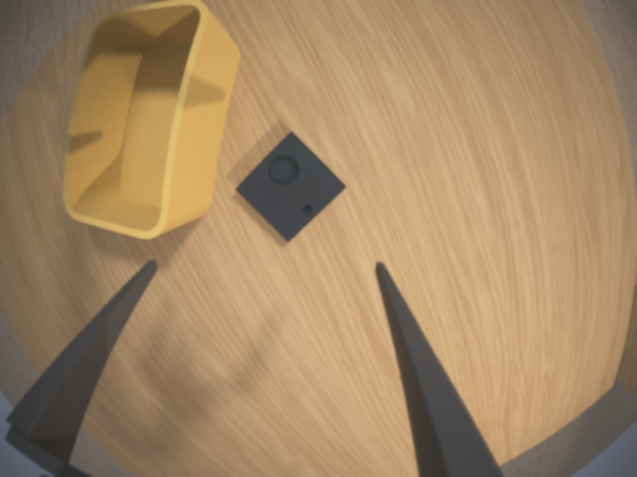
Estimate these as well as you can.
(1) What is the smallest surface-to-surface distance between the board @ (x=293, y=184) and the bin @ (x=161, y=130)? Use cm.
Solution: 2.5
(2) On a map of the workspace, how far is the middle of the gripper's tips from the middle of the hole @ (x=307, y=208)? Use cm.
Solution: 2.0
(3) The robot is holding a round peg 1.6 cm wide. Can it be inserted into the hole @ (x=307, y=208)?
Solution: No
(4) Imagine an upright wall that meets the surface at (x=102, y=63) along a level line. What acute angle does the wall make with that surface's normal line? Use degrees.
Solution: 90
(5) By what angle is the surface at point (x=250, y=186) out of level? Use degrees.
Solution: 0
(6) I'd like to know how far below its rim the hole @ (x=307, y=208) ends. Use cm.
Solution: 0.5
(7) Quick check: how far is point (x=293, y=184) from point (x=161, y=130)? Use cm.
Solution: 14.3
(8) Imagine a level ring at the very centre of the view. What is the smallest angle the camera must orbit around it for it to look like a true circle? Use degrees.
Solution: 14
